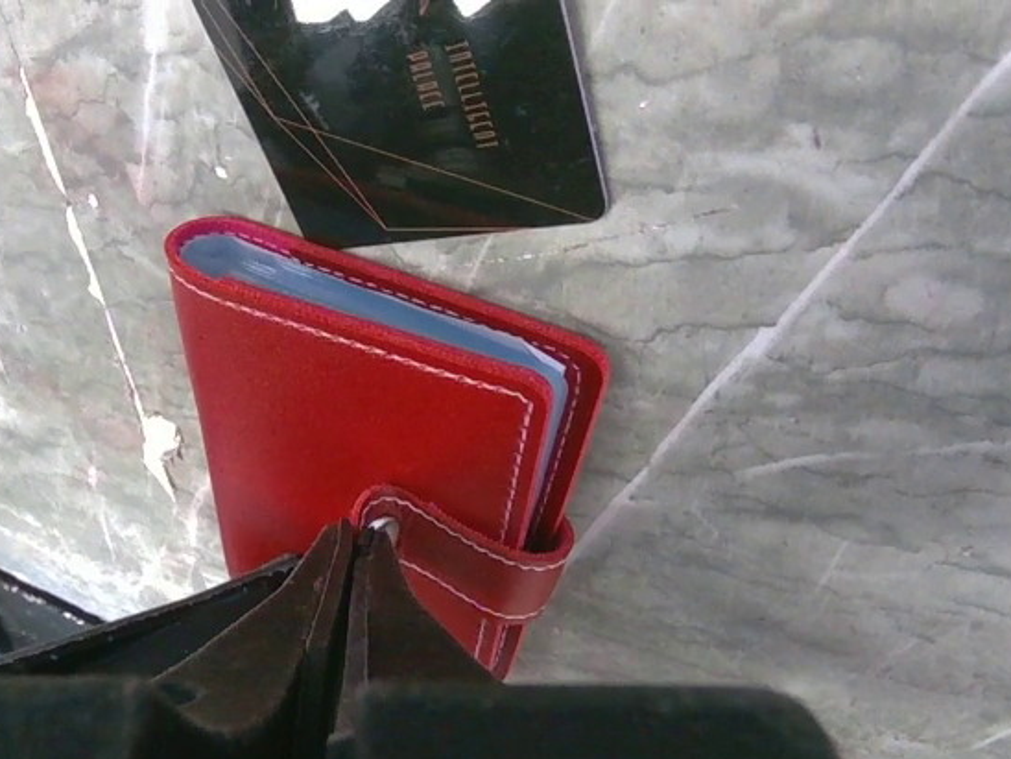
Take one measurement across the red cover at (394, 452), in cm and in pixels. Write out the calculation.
Physical size ≈ 7.4 cm
Edges: (193, 381), (563, 513)
Size in pixels = √((563 − 193)² + (513 − 381)²) = 393 px
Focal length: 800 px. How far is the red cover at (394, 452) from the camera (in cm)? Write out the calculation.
Depth = focal length × physical size / size in pixels = 800 × 7.4 / 393 = 15.1 cm
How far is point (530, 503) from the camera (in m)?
0.136
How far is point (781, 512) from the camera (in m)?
0.131
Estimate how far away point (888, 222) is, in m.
0.096
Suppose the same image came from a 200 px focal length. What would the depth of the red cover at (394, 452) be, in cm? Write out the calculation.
Depth = focal length × physical size / size in pixels = 200 × 7.4 / 393 = 3.8 cm
